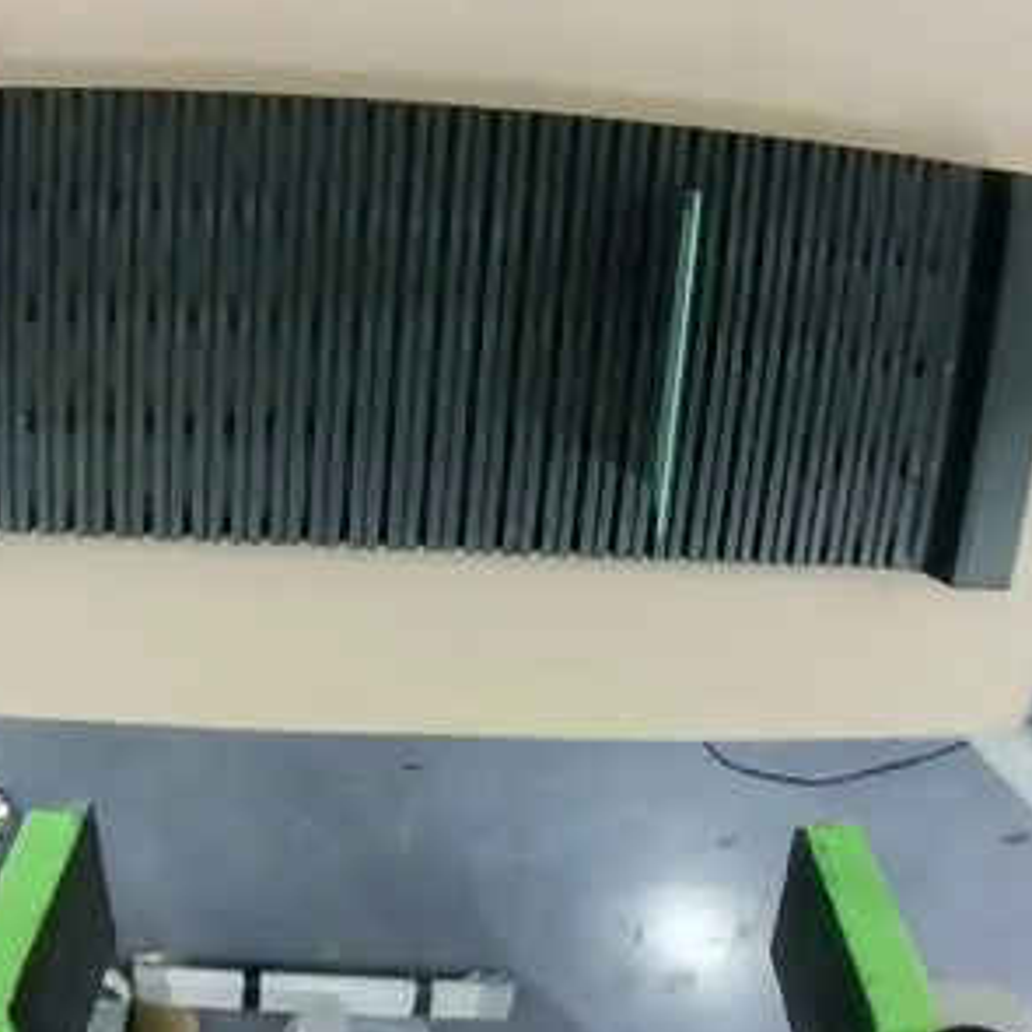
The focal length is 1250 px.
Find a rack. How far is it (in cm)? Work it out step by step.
Location: (288, 323)
Endpoints: (447, 552), (464, 108)
Span in pixels = sqrt((464 - 447)^2 + (552 - 108)^2) = 444 px
Actual span: about 17.6 cm
Distance = focal length * actual span / span in pixels = 1250 * 17.6 / 444 = 49.5 cm
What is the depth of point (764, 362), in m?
0.496
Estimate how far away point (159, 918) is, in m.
1.589
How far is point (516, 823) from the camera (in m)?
1.595
